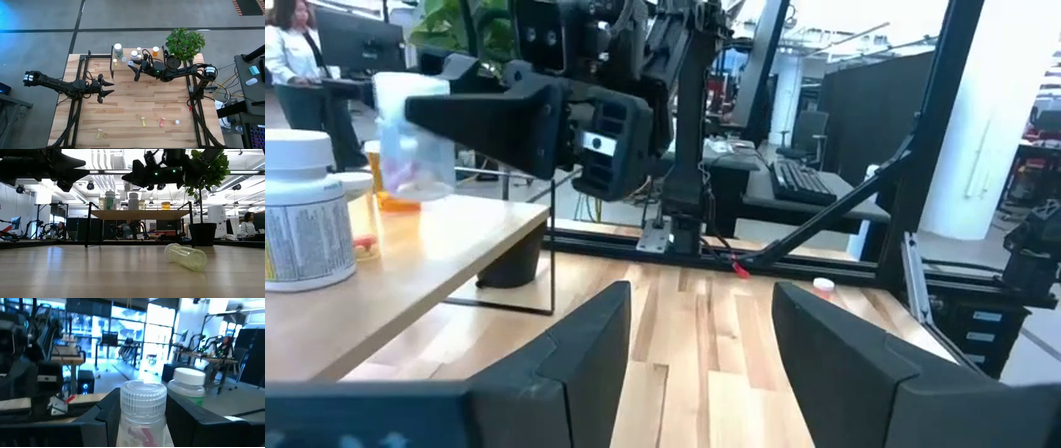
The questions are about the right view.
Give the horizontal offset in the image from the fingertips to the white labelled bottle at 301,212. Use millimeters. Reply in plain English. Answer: The left-right offset of the white labelled bottle at 301,212 with respect to the end effector is 224 mm left.
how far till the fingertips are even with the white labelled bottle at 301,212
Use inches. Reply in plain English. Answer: Moving straight along its axis, the tool tip reaches the level of the white labelled bottle at 301,212 after 4.9 in.
